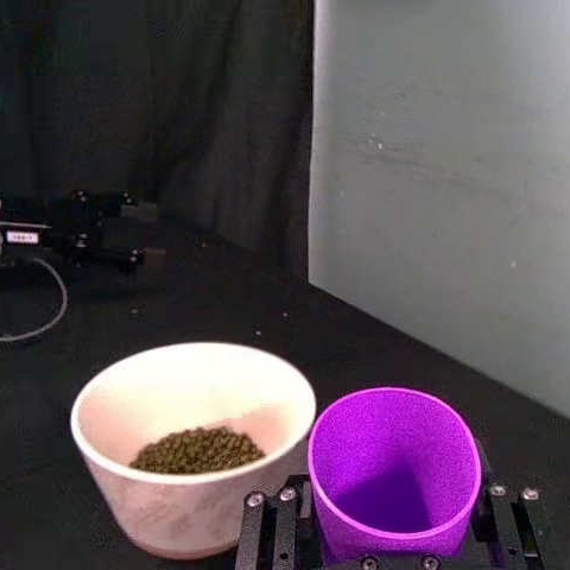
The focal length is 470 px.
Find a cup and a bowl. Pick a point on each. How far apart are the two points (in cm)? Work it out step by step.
Cup: at (394, 460), depth ≈ 16.3 cm
Bowl: at (164, 391), depth ≈ 31.4 cm
Offset across the image ≈ 14.3 cm
Depth offset = 31.4 - 16.3 = 15.1 cm
Straight-line distance = √(offset across the image² + depth offset²) = √(14.3² + 15.1²) = 20.8 cm
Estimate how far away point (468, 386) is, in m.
0.466
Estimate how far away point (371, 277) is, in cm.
99.0
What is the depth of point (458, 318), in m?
0.856
